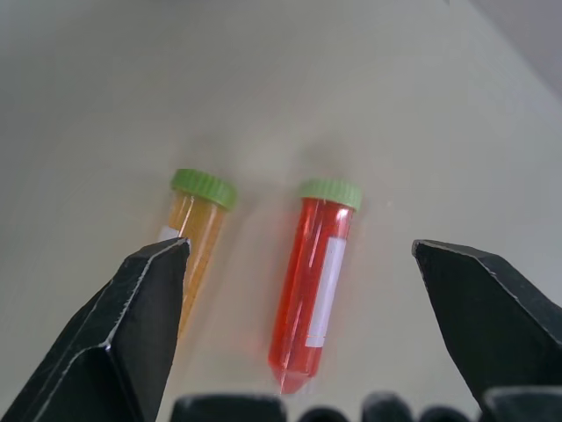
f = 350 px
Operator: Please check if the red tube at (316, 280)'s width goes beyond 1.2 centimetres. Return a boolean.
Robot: True
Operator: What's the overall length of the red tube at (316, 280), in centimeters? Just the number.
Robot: 12.1
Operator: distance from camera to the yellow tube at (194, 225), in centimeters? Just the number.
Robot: 17.8
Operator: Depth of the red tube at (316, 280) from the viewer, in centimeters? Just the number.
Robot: 18.6
